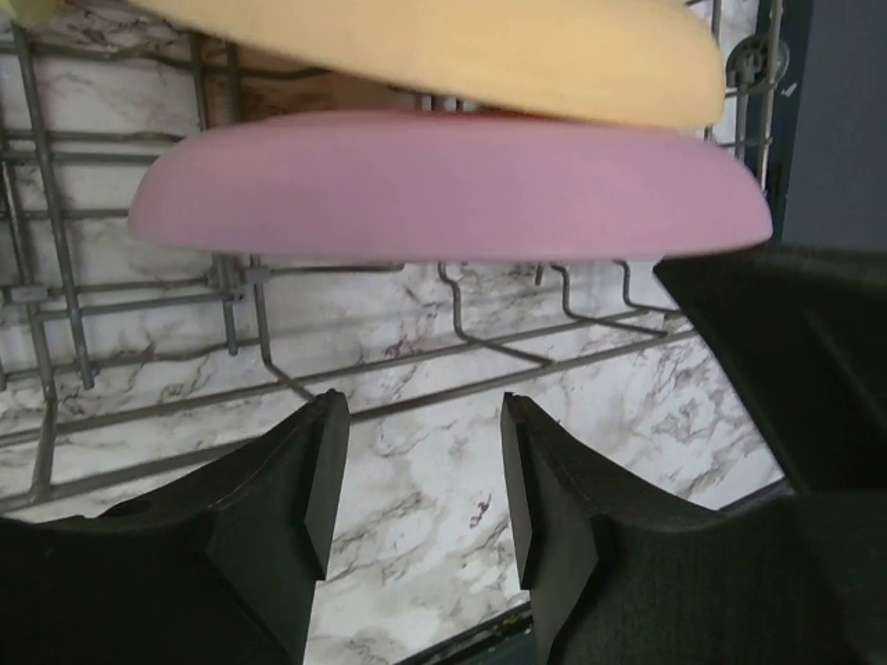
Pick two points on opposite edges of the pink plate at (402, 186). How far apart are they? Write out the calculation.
Real size ≈ 17.1 cm
Edges: (140, 185), (757, 185)
Size in pixels = 757 − 140 = 617 px
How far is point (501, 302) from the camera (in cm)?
34.6
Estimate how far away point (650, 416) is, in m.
0.464
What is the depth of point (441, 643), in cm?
37.3
